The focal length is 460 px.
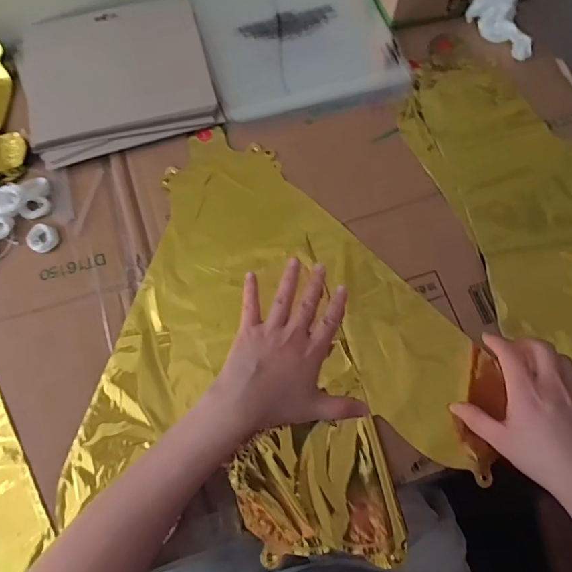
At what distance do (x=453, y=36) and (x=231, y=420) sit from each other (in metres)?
0.502

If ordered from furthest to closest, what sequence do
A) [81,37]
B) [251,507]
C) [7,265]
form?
1. [81,37]
2. [7,265]
3. [251,507]

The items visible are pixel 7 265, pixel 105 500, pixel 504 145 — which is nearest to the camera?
pixel 105 500

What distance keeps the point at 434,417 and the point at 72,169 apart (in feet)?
1.438

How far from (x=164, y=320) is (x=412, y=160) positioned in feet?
0.993

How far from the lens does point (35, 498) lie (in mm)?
380

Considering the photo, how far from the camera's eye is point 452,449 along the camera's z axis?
406 mm

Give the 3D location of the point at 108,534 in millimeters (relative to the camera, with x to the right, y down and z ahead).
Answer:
(-120, 168, 304)

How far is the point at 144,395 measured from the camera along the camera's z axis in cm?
41.0

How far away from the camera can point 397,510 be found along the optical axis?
38.6cm

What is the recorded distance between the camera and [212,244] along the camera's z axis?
453 mm

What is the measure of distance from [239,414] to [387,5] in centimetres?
48.6

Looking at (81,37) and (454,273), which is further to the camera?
(81,37)

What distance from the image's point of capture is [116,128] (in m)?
0.497

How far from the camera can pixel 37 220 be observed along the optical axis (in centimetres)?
46.5

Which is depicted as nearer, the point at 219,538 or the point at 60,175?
the point at 219,538

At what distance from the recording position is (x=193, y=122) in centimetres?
50.4

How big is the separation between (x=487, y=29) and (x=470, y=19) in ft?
0.076

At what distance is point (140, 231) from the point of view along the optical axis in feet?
1.519

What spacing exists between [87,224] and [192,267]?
0.121 m

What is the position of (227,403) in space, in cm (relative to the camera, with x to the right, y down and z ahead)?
(-4.5, 8.9, 34.5)

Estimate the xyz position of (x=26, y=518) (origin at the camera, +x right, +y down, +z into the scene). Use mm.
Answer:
(-217, 194, 375)
